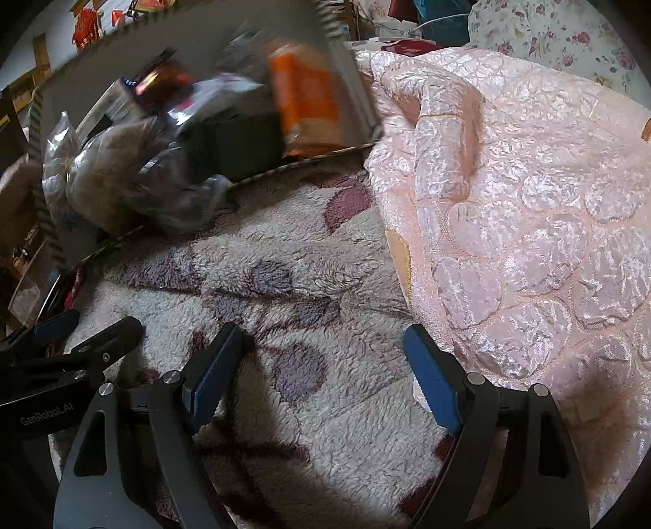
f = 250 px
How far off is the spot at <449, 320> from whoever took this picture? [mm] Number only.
92
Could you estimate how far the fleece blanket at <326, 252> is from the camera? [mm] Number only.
135
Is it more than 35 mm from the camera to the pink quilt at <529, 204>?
Yes.
